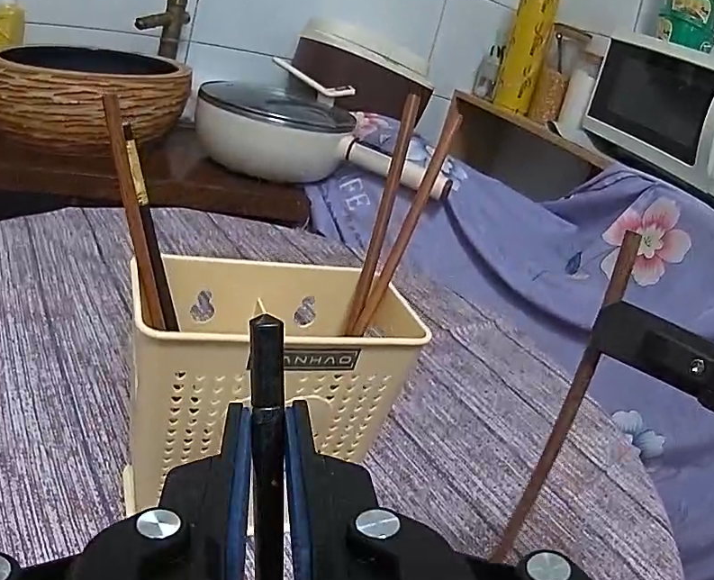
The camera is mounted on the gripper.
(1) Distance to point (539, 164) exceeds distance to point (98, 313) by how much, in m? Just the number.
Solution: 0.816
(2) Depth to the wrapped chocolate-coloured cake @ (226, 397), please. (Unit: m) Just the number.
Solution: no wrapped chocolate-coloured cake in view
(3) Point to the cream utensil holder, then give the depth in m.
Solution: (334, 401), 0.272 meters
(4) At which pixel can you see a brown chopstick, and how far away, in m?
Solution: (569, 400), 0.200 meters
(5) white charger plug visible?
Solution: nope
